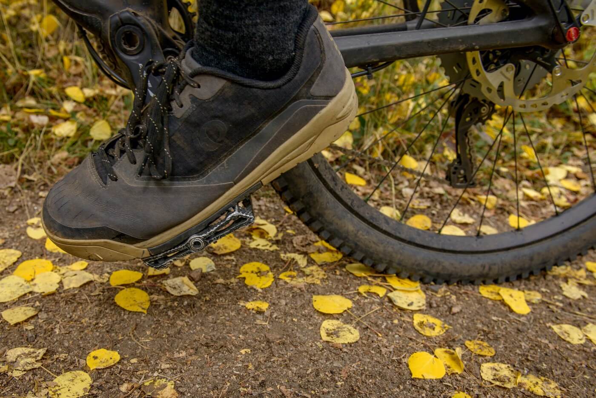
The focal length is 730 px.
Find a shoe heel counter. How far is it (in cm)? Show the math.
Location: (329, 64)
Opposite edges: (319, 17), (330, 96)
Apparent span = √((330 − 319)² + (96 − 17)²) = 80 px
True span ≈ 6.5 cm
Depth = focal length × true span ÷ apparent span = 730 × 6.5 ÷ 80 = 59.3 cm
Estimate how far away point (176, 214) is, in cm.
60.6
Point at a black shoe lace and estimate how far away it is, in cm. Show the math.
Location: (150, 121)
Opposite edges: (116, 180), (183, 50)
Apparent span = √((183 − 116)² + (180 − 50)²) = 146 px
True span ≈ 11.9 cm
Depth = focal length × true span ÷ apparent span = 730 × 11.9 ÷ 146 = 59.5 cm
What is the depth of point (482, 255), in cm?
77.7
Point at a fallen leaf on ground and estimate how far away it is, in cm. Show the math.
Location: (32, 268)
Opposite edges: (12, 273), (52, 263)
Apparent span = √((52 − 12)² + (273 − 263)²) = 41 px
True span ≈ 4.2 cm
Depth = focal length × true span ÷ apparent span = 730 × 4.2 ÷ 41 = 74.8 cm
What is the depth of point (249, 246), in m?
0.802
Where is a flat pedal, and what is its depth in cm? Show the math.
Location: (206, 235)
Opposite edges: (150, 266), (251, 209)
Apparent span = √((251 − 150)² + (266 − 209)²) = 116 px
True span ≈ 10.0 cm
Depth = focal length × true span ÷ apparent span = 730 × 10.0 ÷ 116 = 62.9 cm
